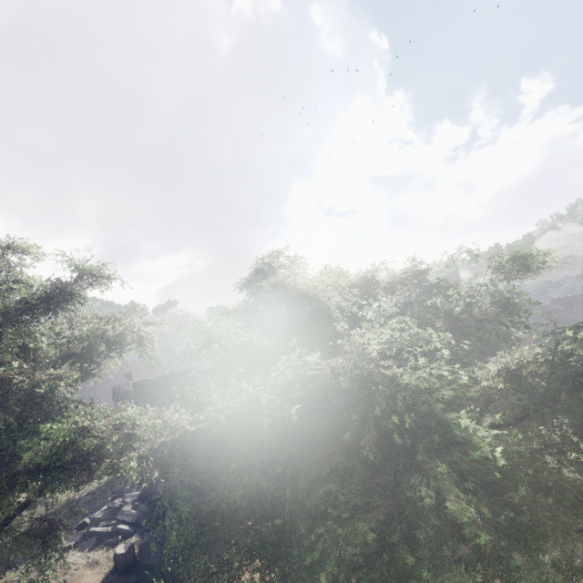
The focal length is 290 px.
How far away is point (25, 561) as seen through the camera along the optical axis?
9188 mm

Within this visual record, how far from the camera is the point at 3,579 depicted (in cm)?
844

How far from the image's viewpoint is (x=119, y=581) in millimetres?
8055

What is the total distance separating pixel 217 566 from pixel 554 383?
4.77m

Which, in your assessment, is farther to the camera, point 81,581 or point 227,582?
point 81,581

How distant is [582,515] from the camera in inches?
150

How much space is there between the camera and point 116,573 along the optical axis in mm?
8352

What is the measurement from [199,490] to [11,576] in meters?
5.48

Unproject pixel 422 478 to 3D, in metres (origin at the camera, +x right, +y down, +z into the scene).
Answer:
(0.90, 1.28, 2.00)

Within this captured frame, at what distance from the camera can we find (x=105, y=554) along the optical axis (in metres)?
9.09

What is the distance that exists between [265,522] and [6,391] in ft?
16.2

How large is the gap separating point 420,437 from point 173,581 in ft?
31.0

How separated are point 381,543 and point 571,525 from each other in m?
2.64

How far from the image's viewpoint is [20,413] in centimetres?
638

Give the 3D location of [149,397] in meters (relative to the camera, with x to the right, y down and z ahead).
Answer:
(-7.95, 5.96, 16.36)

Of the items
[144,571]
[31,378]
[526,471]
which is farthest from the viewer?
[144,571]

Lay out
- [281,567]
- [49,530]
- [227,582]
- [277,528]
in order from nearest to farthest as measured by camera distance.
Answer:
[227,582] < [281,567] < [277,528] < [49,530]

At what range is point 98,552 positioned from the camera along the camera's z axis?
9.31 m

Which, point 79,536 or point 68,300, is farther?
point 79,536

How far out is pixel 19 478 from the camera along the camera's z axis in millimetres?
5020

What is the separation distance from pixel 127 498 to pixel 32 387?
29.7 ft

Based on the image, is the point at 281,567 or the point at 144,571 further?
the point at 144,571

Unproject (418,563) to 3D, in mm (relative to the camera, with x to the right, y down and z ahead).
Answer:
(1316, 2817, 3020)
